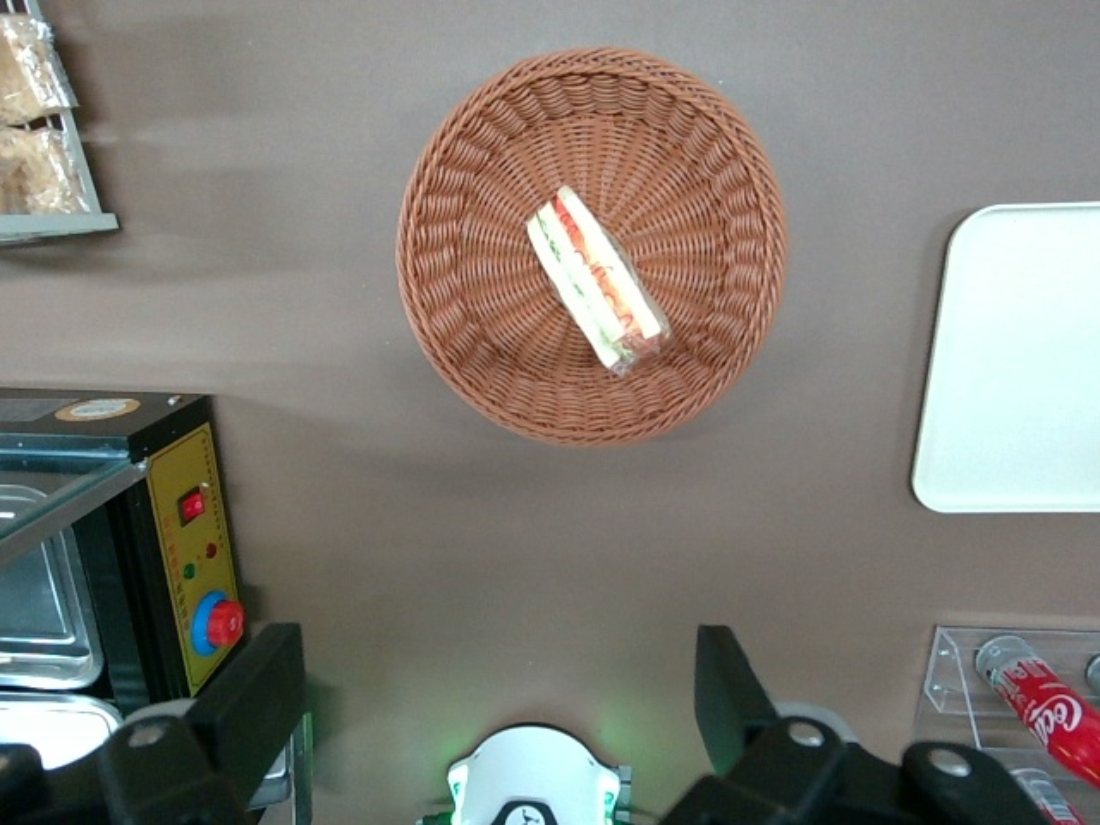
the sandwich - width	53 mm
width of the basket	294 mm
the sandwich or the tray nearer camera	the sandwich
